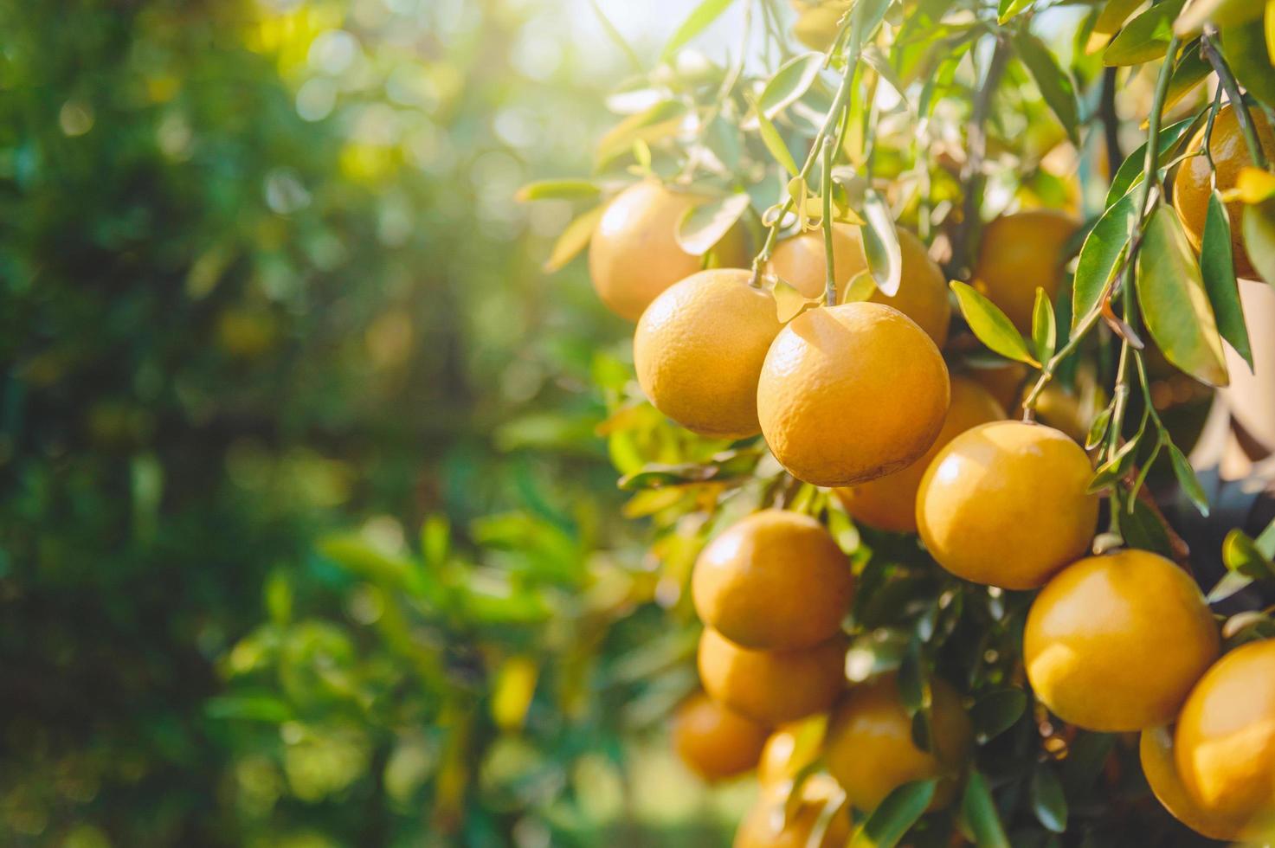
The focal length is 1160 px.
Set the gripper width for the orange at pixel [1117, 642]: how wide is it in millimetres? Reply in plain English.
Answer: roughly 69 millimeters
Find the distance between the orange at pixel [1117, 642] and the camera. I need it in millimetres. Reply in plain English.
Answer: Depth: 439 millimeters.
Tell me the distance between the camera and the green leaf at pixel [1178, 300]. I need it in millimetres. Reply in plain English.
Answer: Maybe 414 millimeters.
